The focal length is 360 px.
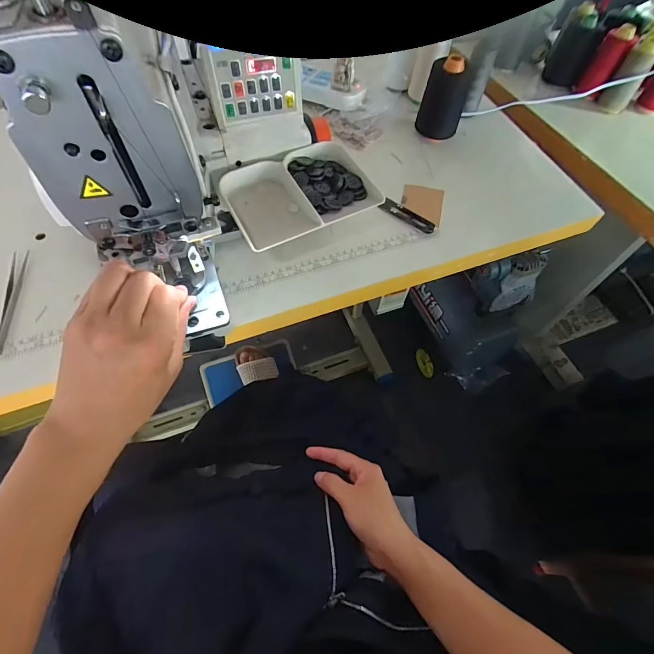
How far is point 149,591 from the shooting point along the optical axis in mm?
360

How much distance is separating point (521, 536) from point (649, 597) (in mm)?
356

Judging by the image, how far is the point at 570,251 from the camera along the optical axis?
877mm

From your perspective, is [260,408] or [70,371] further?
[260,408]

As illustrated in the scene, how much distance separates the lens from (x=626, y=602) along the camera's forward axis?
2.126ft

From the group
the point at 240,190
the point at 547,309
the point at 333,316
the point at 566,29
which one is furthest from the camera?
the point at 333,316

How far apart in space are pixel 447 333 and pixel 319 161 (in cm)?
72.2

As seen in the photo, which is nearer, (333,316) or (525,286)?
(525,286)

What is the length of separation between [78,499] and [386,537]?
0.839 ft

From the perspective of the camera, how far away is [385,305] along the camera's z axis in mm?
678

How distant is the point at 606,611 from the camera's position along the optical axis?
0.69 metres

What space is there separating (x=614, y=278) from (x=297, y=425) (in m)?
1.36

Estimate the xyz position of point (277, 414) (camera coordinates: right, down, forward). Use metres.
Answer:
(-0.074, 0.131, 0.536)

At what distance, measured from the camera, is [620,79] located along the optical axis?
2.112 feet

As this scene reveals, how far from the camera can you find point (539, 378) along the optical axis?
105.1 centimetres

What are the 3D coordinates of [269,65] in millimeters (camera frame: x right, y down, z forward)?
(-58, -264, 359)

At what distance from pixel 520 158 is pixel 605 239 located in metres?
0.40

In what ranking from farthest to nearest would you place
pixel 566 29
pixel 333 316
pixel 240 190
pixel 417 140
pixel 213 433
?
pixel 333 316 → pixel 566 29 → pixel 417 140 → pixel 213 433 → pixel 240 190

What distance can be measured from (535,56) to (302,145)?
0.70 m

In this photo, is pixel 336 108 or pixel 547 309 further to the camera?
pixel 547 309

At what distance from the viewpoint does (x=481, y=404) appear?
3.661 feet

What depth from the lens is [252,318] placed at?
0.43 metres

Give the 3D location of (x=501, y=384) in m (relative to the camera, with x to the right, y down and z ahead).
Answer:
(0.524, 0.171, 1.084)
